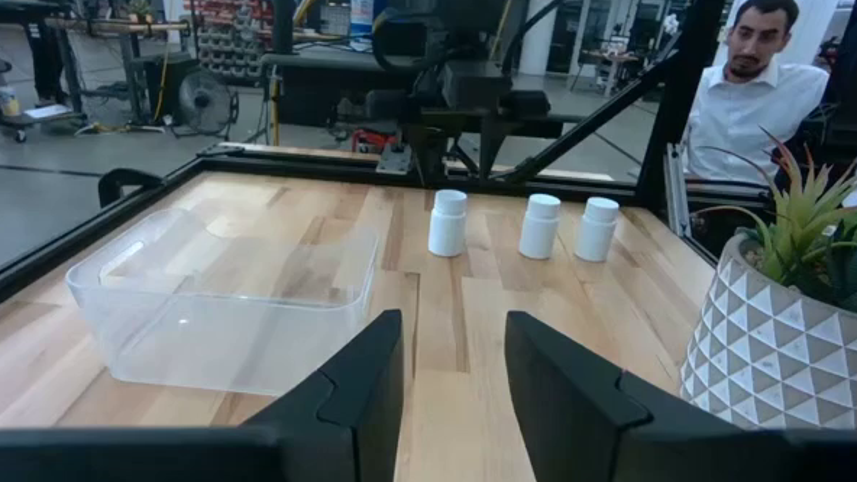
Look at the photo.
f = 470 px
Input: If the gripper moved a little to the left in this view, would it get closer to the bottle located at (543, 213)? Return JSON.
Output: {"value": "no"}
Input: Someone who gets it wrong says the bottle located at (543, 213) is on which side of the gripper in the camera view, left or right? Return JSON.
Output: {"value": "left"}
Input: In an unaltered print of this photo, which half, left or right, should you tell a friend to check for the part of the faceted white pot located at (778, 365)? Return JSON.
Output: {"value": "right"}
